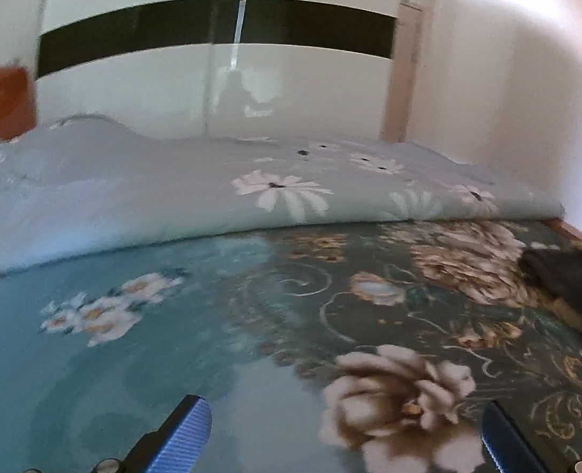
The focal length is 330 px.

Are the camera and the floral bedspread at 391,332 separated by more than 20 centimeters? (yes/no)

yes

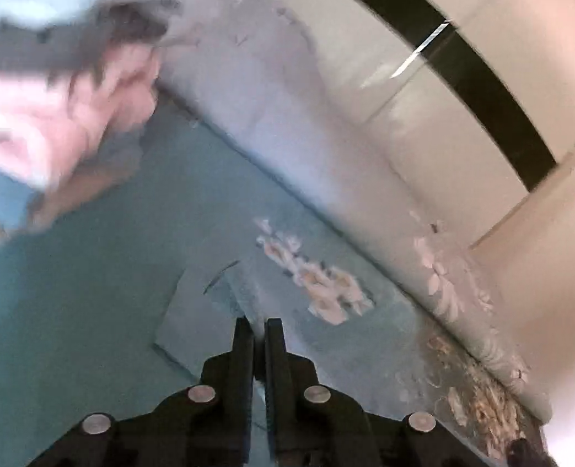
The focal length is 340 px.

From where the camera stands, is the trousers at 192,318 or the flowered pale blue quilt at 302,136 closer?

the trousers

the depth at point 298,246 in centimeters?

52.0 centimeters

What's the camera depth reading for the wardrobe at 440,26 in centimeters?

144.1 centimeters

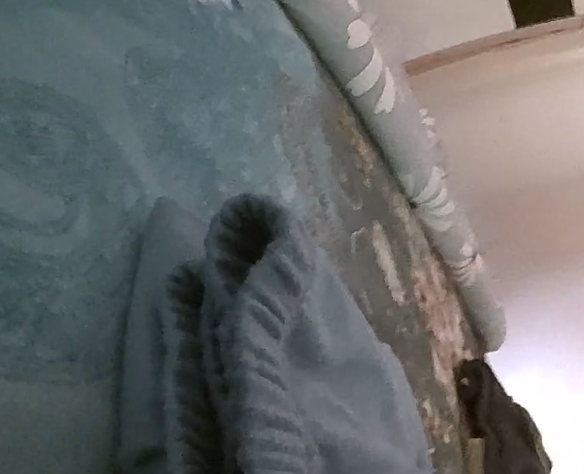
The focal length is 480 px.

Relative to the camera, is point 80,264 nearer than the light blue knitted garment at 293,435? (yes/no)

no

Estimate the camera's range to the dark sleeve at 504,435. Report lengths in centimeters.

56.0 centimeters

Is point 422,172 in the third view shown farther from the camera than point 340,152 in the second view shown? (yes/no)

no

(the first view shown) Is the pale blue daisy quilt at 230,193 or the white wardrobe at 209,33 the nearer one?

the pale blue daisy quilt

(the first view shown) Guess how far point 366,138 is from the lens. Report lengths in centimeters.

176.0 centimeters

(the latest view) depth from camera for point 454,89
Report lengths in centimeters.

327.2 centimeters

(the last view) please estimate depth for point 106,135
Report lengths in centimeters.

15.9 centimeters

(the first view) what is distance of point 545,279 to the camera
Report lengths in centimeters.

40.0 centimeters

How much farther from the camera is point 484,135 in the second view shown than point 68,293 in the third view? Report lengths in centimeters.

153.7 centimeters

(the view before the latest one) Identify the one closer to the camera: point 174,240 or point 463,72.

point 174,240

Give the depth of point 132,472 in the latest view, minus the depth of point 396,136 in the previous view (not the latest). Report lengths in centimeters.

-166.0 centimeters

